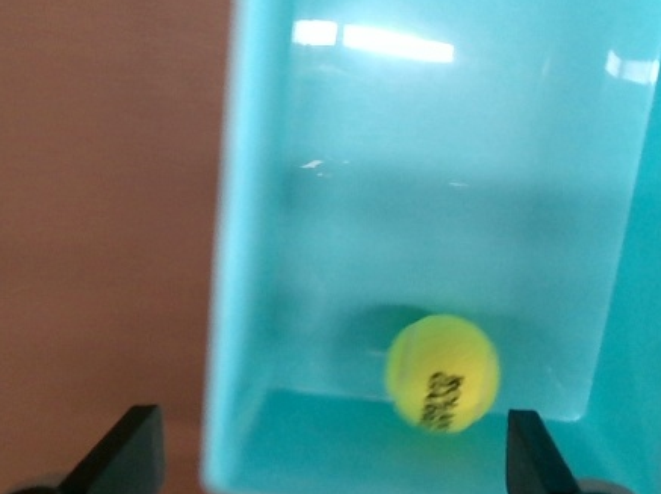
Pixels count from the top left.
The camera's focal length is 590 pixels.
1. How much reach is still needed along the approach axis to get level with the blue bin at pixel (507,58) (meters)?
roughly 0.203 m
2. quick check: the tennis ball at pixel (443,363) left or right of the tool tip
right
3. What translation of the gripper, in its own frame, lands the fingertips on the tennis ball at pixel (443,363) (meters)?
right 0.049 m, down 0.044 m, forward 0.159 m
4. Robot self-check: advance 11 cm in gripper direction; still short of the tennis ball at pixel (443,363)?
yes
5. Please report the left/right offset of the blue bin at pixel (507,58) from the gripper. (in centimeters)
right 9.0 cm
